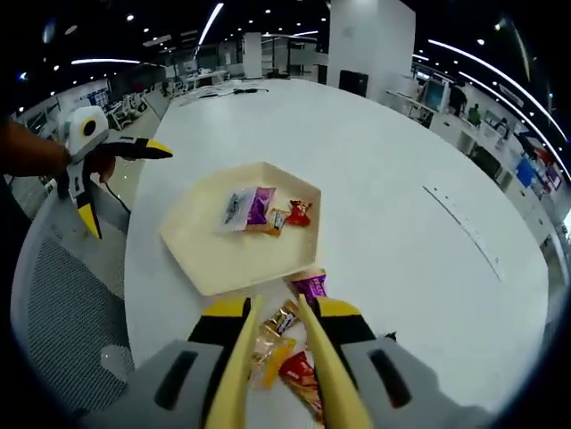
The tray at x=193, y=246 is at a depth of 0.226 metres.
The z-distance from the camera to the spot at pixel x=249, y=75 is 4.652 metres.
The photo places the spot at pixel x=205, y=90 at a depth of 1.016 metres.
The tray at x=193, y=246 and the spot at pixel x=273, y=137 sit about 0.341 metres from each other.
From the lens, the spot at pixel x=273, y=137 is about 0.449 metres away.
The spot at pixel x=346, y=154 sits 0.397 metres from the camera.
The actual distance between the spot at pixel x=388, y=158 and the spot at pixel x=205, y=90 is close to 1.250 metres.
